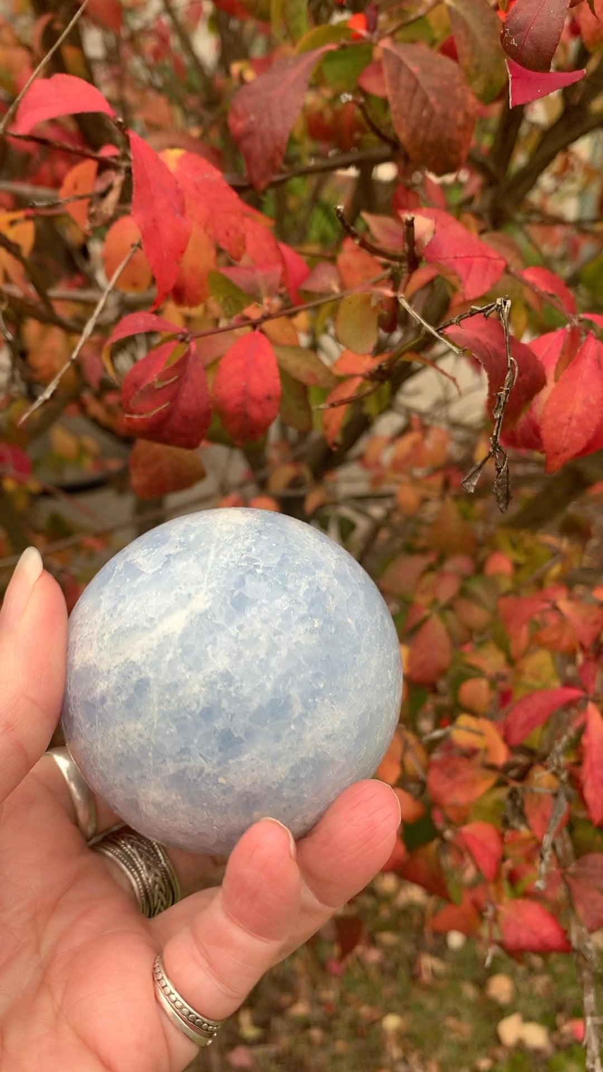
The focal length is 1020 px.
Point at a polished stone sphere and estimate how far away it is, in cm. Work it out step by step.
Location: (230, 679)
Edges: (91, 785), (365, 573)
Span in the image = √((365 - 91)² + (785 - 573)²) = 346 px
Actual span ≈ 6.5 cm
Depth = focal length × actual span / span in the image = 1020 × 6.5 / 346 = 19.2 cm
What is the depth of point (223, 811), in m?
0.190
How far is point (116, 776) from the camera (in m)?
0.195
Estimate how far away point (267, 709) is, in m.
0.186
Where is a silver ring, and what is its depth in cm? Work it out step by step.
Location: (142, 869)
Edges: (110, 830), (171, 905)
Span in the image = √((171 - 110)² + (905 - 830)²) = 97 px
Actual span ≈ 2.4 cm
Depth = focal length × actual span / span in the image = 1020 × 2.4 / 97 = 25.2 cm
